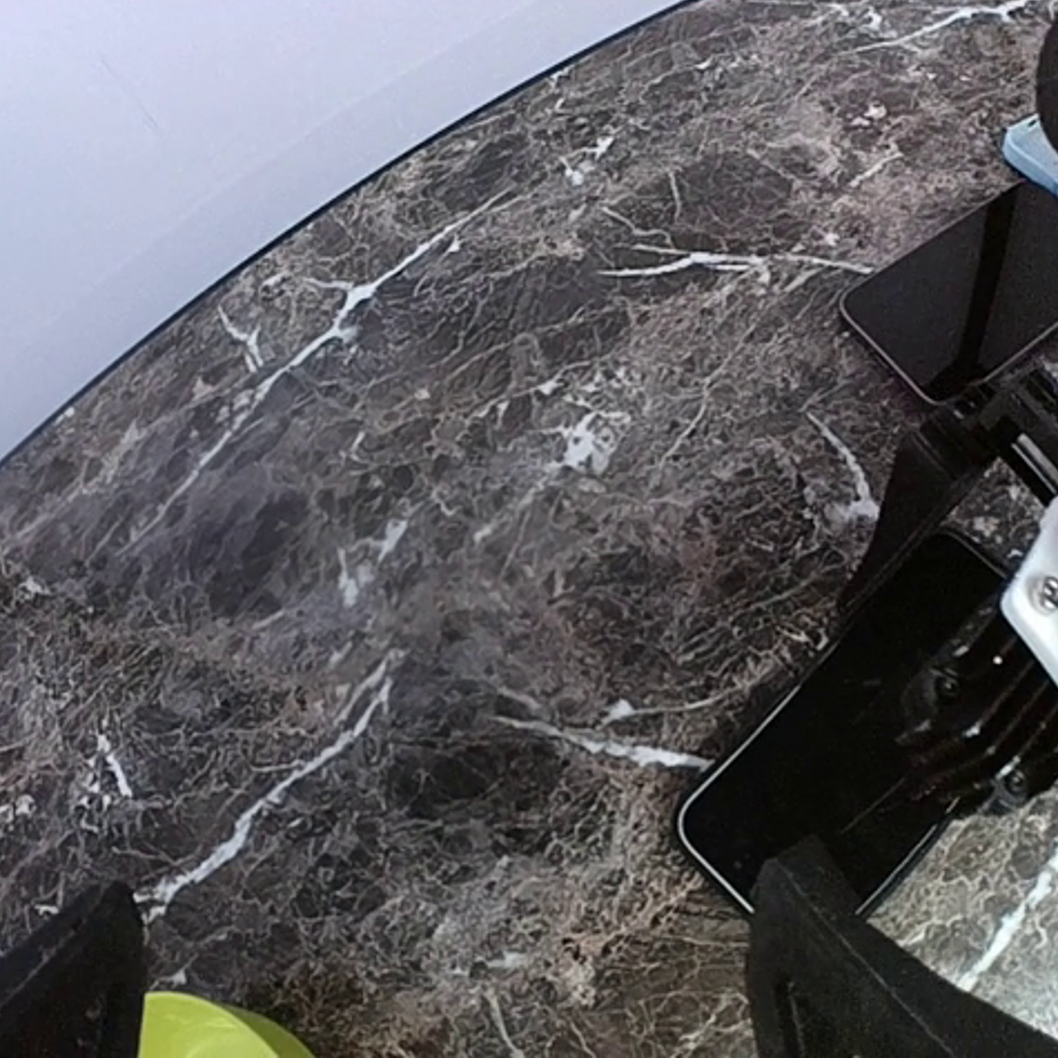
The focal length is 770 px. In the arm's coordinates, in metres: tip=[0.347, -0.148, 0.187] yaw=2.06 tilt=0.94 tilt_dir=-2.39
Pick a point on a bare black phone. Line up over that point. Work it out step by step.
Bare black phone: at (961, 310)
Spot straight below the gripper: (617, 896)
Gap right in the image: about 0.183 m
Gap up in the image: about 0.207 m
Image right, in the arm's axes = (cos(yaw), sin(yaw)) = (cos(2.06), sin(2.06)) = (-0.470, 0.883)
Image up, in the arm's axes = (-sin(yaw), cos(yaw)) = (-0.883, -0.470)
Move = gap right * image right + gap up * image up = 0.183 * (-0.470, 0.883) + 0.207 * (-0.883, -0.470) = (-0.269, 0.064) m
Goal = tip + move = (0.347, -0.148) + (-0.269, 0.064) = (0.078, -0.084) m
Distance to move = sqrt((-0.269)^2 + 0.064^2) = 0.277 m
Lined up already (within 0.02 m)? 0.277 >= 0.02, so no
